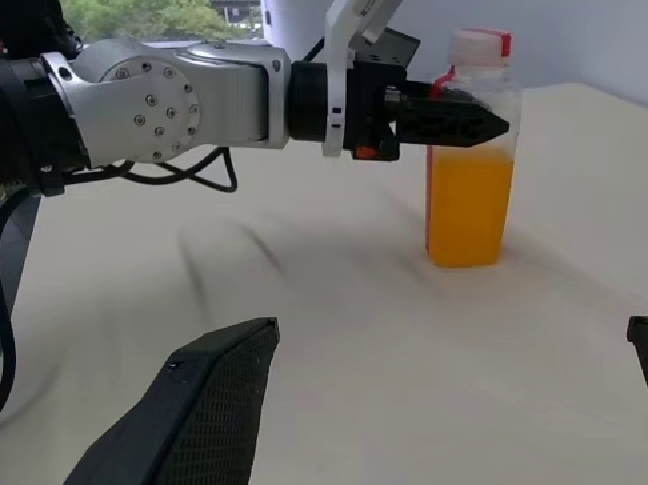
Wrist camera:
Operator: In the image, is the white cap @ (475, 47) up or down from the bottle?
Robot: up
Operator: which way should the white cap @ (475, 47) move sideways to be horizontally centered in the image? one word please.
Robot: left
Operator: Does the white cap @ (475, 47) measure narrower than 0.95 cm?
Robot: no
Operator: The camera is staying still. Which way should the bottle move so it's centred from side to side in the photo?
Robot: left
